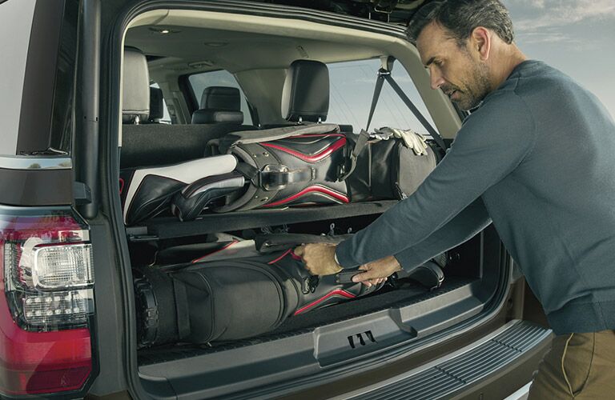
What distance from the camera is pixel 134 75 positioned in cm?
200

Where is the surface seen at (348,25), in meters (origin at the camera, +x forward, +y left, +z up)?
(2.18, -0.15, 0.62)

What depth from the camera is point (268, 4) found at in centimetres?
196

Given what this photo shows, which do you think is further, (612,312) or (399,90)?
(399,90)

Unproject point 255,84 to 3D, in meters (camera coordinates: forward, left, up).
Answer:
(4.18, 0.35, 0.78)

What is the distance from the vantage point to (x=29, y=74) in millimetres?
1386

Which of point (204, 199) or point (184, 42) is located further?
point (184, 42)

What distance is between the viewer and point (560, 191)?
1417 millimetres

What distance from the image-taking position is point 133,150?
2469 millimetres

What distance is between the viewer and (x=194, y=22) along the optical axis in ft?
6.49

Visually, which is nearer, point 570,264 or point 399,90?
point 570,264

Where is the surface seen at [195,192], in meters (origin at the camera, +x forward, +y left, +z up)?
(1.96, 0.35, 0.02)

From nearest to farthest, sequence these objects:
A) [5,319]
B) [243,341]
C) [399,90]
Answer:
1. [5,319]
2. [243,341]
3. [399,90]

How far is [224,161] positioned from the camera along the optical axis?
213 centimetres

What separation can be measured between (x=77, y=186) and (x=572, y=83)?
46.7 inches

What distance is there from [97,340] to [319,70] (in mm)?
1653

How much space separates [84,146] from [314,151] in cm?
108

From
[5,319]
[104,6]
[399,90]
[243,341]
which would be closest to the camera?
[5,319]

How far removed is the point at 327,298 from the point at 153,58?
2.77 meters

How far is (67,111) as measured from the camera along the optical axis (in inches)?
54.7

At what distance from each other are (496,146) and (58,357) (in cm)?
107

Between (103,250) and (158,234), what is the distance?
0.43 meters

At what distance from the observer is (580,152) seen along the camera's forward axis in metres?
1.41
